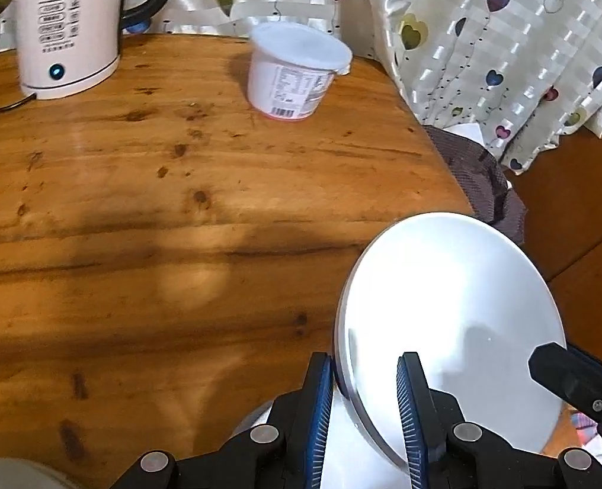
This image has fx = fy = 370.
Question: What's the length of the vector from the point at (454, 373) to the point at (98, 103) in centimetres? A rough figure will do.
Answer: 43 centimetres

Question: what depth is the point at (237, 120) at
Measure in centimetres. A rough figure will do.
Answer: 39 centimetres

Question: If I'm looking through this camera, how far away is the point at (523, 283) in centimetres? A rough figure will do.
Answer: 15 centimetres

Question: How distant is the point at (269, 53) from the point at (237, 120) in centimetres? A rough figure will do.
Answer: 9 centimetres

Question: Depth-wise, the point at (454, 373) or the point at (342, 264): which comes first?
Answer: The point at (454, 373)

